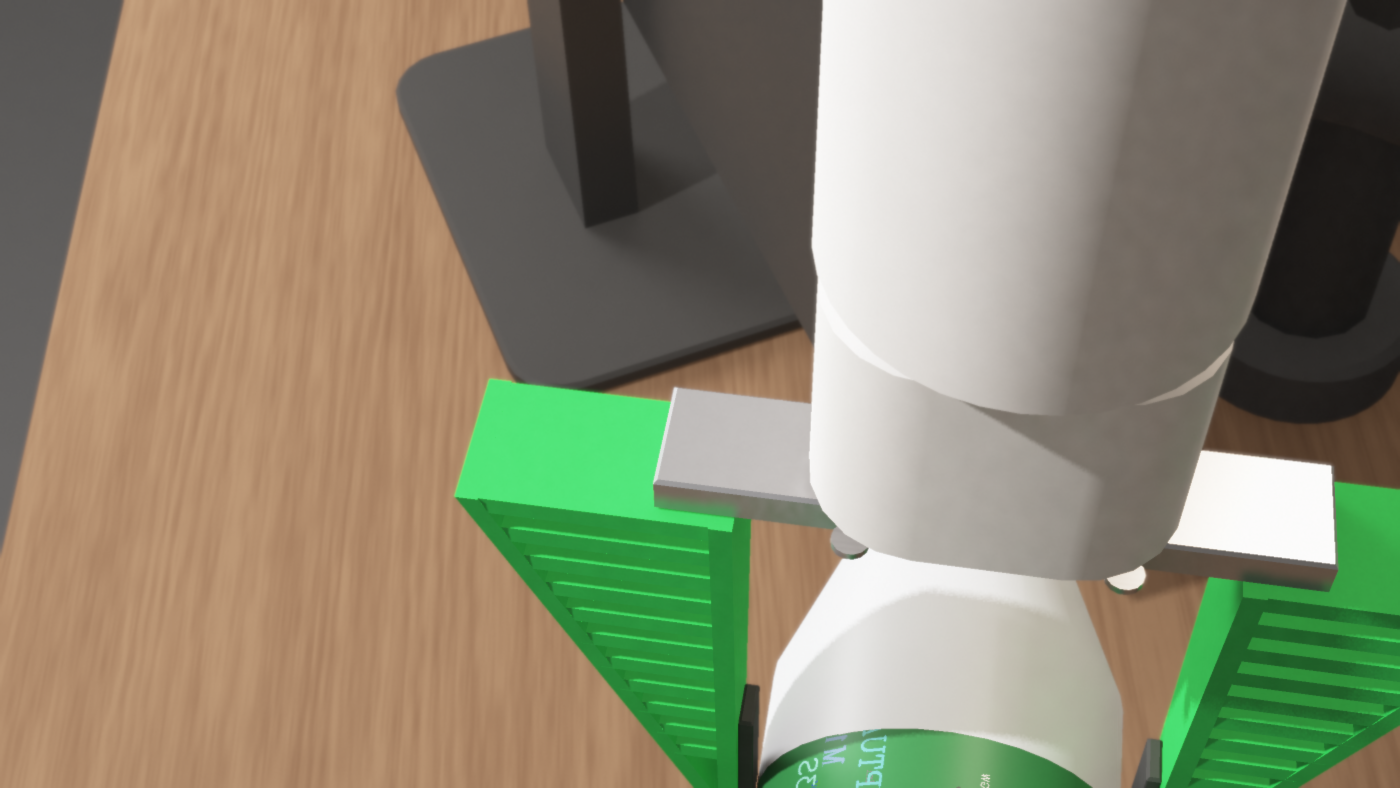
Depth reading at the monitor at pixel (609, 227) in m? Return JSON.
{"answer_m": 0.871}

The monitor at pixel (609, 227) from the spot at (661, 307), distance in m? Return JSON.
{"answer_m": 0.052}

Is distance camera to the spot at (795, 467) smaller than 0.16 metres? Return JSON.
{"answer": false}

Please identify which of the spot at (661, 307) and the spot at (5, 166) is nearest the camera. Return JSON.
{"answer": "spot at (661, 307)"}

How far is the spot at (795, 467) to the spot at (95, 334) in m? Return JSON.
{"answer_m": 0.659}

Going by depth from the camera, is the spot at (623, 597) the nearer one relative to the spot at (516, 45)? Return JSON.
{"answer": true}

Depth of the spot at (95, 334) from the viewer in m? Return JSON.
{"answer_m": 0.855}

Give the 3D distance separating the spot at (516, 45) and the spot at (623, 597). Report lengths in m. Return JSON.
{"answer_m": 0.702}

